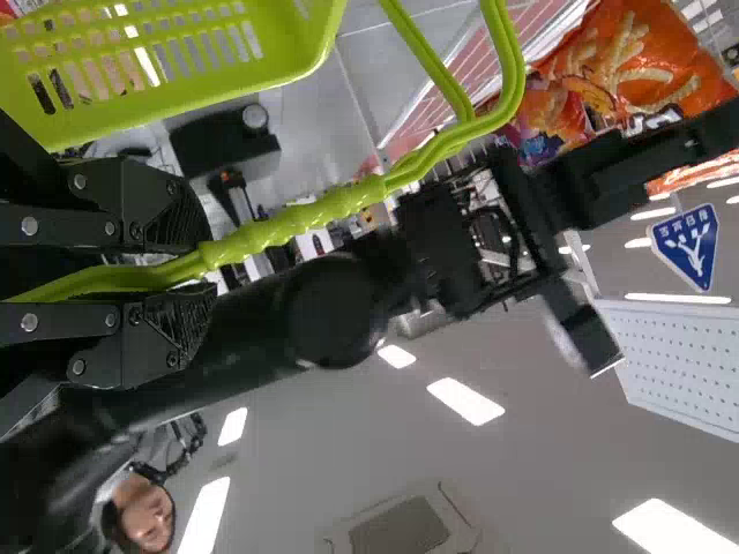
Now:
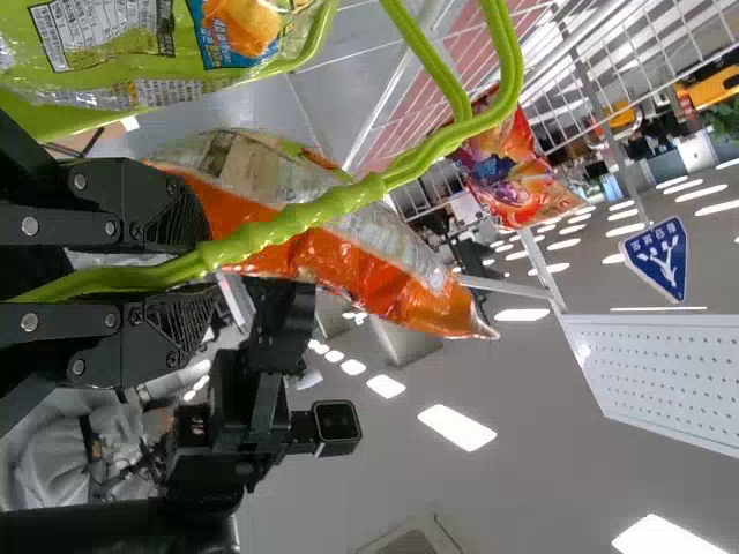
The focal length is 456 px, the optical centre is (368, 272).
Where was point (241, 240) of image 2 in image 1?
moved
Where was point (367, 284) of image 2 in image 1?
moved
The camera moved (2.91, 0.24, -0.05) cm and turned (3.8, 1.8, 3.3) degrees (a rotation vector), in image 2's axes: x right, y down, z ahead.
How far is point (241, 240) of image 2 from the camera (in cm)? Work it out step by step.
Match in image 1: it moved, so can't triangulate
Depth ≈ 14.1 cm
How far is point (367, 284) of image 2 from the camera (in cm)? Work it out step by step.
Match in image 1: it moved, so can't triangulate
Depth ≈ 21.6 cm
